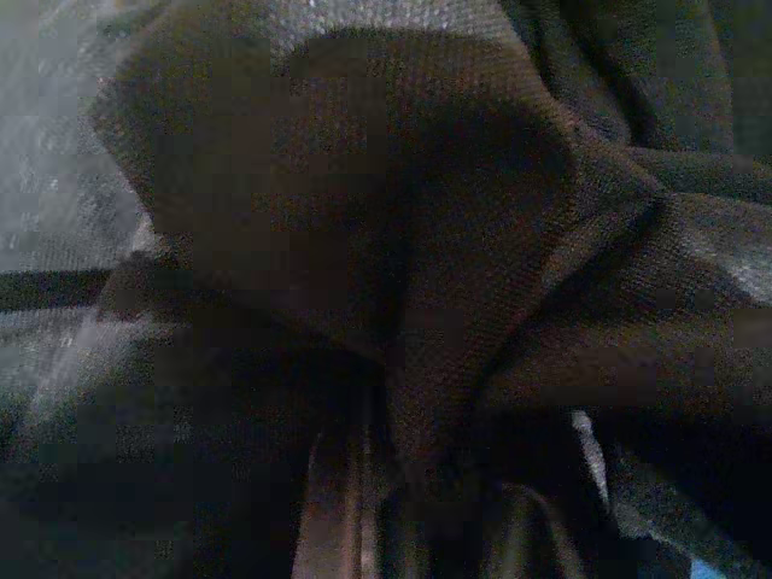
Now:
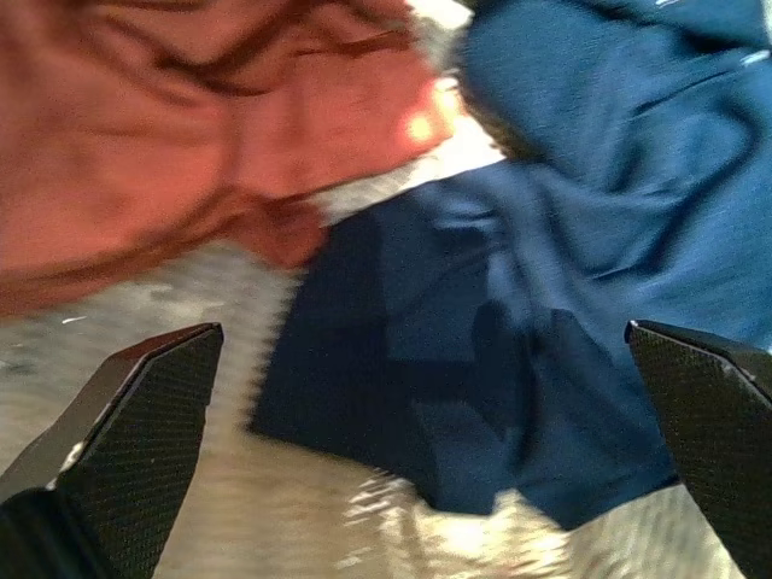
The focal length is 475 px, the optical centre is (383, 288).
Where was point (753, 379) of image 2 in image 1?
on the gripper
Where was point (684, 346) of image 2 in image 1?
on the gripper
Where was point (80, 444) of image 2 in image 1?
on the gripper
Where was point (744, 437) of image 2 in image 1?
on the gripper
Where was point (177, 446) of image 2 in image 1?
on the gripper
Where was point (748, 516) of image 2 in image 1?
on the gripper
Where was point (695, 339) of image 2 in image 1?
on the gripper
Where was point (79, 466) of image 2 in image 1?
on the gripper
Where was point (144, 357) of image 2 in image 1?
on the gripper
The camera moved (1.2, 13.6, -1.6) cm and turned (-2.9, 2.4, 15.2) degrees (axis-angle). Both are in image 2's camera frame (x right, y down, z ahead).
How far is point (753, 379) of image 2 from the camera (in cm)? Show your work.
In image 1: it moves with the camera, so can't triangulate
Depth by eye: about 7.0 cm
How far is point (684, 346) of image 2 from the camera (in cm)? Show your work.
In image 1: it moves with the camera, so can't triangulate
Depth by eye: about 8.5 cm
